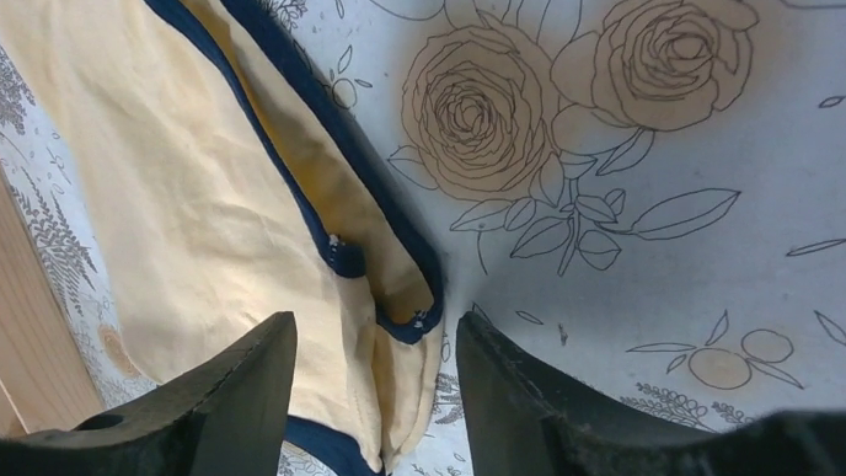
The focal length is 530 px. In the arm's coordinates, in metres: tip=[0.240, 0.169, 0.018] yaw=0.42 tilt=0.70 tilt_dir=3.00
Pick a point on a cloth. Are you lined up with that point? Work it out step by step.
Cloth: at (251, 224)
Where the gripper would land if lowered straight down: (381, 311)
Gap right in the image ≈ -0.055 m
Gap up in the image ≈ 0.010 m
Image right, in the arm's axes = (cos(yaw), sin(yaw)) = (cos(0.42), sin(0.42)) = (0.913, 0.408)
Image up, in the arm's axes = (-sin(yaw), cos(yaw)) = (-0.408, 0.913)
Move = gap right × image right + gap up × image up = -0.055 × (0.913, 0.408) + 0.010 × (-0.408, 0.913) = (-0.054, -0.013) m
Target = tip + move = (0.240, 0.169) + (-0.054, -0.013) = (0.186, 0.156) m
Length of the move = √((-0.054)² + (-0.013)²) = 0.056 m
Lined up (within 0.02 m)? 0.056 ≥ 0.02, so no
